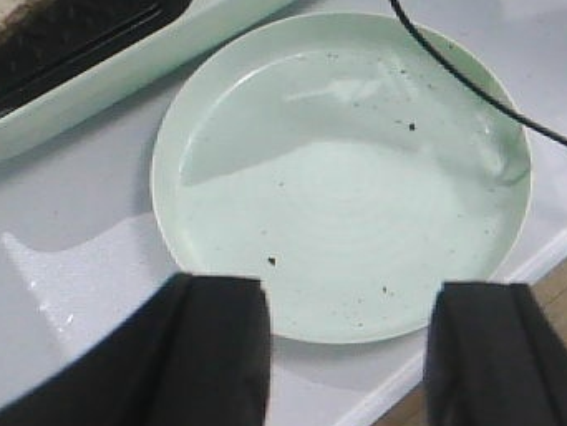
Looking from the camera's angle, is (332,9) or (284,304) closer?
(284,304)

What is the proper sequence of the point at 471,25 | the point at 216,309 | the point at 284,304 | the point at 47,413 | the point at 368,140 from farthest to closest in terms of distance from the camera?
1. the point at 471,25
2. the point at 368,140
3. the point at 284,304
4. the point at 216,309
5. the point at 47,413

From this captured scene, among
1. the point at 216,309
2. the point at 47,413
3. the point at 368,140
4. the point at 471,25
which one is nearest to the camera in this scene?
the point at 47,413

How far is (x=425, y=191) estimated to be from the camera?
0.402 meters

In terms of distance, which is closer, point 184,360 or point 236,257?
point 184,360

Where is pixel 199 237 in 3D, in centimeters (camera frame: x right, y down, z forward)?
(-4.0, 1.2, 40.0)

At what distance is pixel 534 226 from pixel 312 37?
156 millimetres

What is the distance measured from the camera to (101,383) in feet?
0.286

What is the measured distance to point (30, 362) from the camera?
389 millimetres

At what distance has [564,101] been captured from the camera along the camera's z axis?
425 millimetres

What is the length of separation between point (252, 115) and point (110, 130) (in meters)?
0.076

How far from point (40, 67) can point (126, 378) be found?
0.328 metres

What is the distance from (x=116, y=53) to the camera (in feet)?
1.265

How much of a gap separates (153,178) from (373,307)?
0.123m

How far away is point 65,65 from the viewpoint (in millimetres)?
390

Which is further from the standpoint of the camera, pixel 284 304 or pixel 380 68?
pixel 380 68

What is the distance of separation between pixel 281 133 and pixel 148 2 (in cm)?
9.3

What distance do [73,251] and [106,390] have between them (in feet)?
1.100

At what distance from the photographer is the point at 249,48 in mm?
432

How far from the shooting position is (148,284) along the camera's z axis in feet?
1.312

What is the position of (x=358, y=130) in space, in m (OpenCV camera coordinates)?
(0.039, -0.043, 0.421)

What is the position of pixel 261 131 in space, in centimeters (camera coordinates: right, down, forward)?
(-1.2, -4.2, 42.5)

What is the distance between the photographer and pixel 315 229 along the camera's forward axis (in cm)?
39.9
